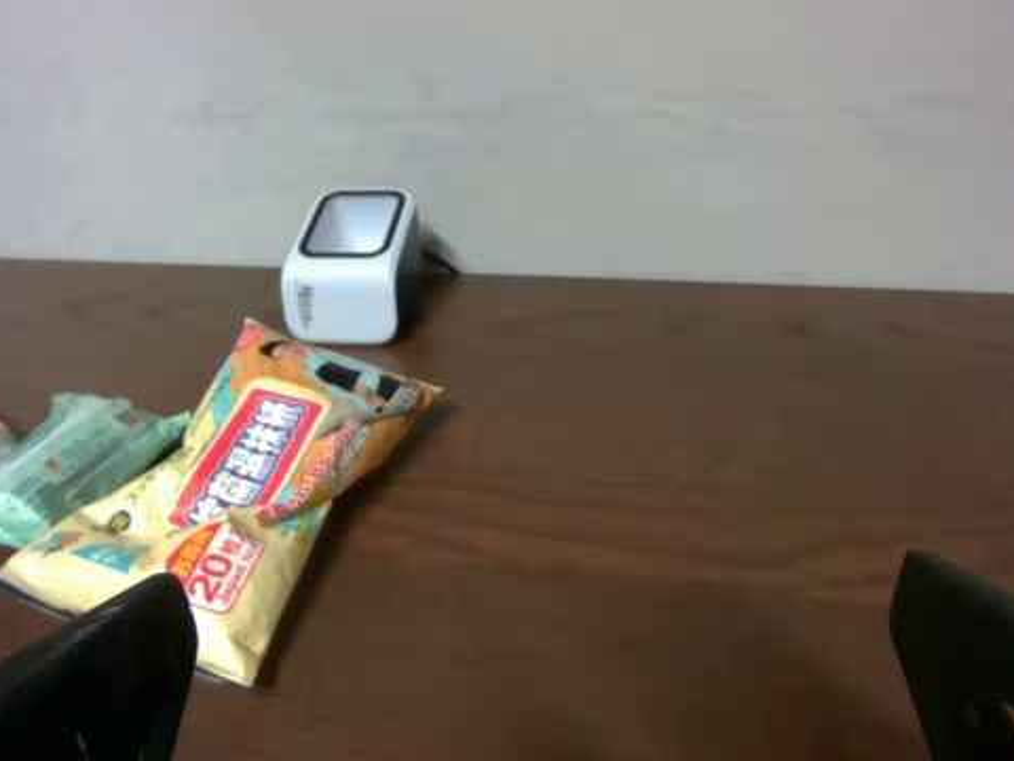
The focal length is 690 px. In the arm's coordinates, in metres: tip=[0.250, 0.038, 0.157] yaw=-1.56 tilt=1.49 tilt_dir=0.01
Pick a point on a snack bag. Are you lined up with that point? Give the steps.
Snack bag: at (303, 419)
Where the gripper would land if it went straight down: below the picture
Offset right in the picture ≈ -0.118 m
Offset up in the picture ≈ 0.223 m
Picture right, in the arm's axes = (cos(yaw), sin(yaw)) = (cos(-1.56), sin(-1.56)) = (0.011, -1.000)
Picture up, in the arm's axes = (-sin(yaw), cos(yaw)) = (1.000, 0.011)
Move = offset right × picture right + offset up × picture up = -0.118 × (0.011, -1.000) + 0.223 × (1.000, 0.011) = (0.222, 0.120) m
Goal = tip + move = (0.250, 0.038) + (0.222, 0.120) = (0.472, 0.158) m
Distance to move = √(0.222² + 0.120²) = 0.252 m
Lined up (within 0.02 m)? 0.252 ≥ 0.02, so no
